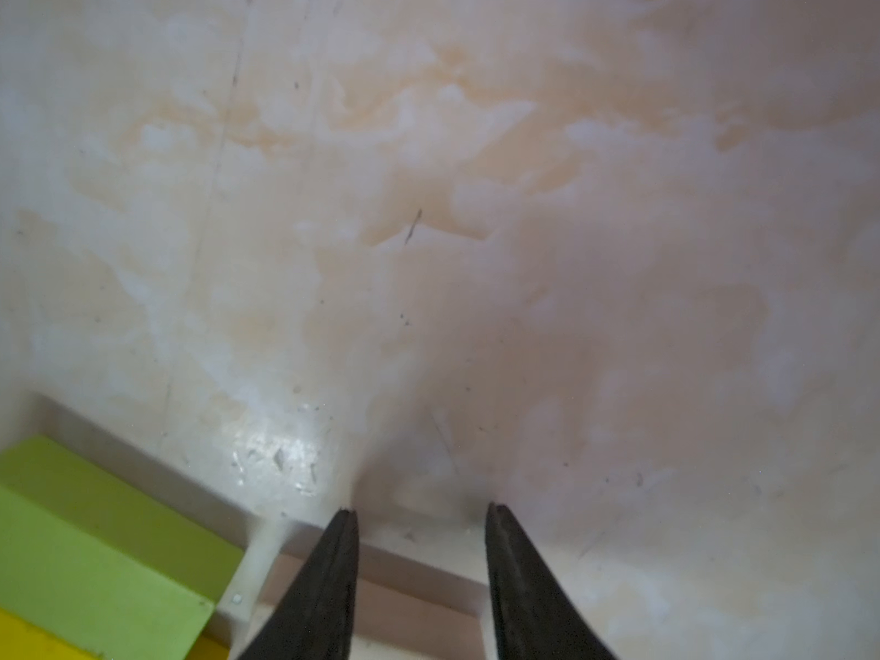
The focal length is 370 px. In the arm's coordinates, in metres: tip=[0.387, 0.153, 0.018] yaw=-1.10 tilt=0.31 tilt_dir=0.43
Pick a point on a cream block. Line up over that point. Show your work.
Cream block: at (421, 600)
Spot straight below the gripper: (422, 515)
Offset right in the image ≈ -0.001 m
Offset up in the image ≈ -0.025 m
Image right, in the arm's axes = (cos(yaw), sin(yaw)) = (cos(-1.10), sin(-1.10)) = (0.454, -0.891)
Image up, in the arm's axes = (-sin(yaw), cos(yaw)) = (0.891, 0.454)
Move = offset right * image right + offset up * image up = -0.001 * (0.454, -0.891) + (-0.025) * (0.891, 0.454) = (-0.023, -0.010) m
Target = tip + move = (0.387, 0.153) + (-0.023, -0.010) = (0.364, 0.143) m
Length of the move = sqrt((-0.023)^2 + (-0.010)^2) = 0.025 m
Lined up before moving (within 0.02 m)? 0.025 >= 0.02, so no
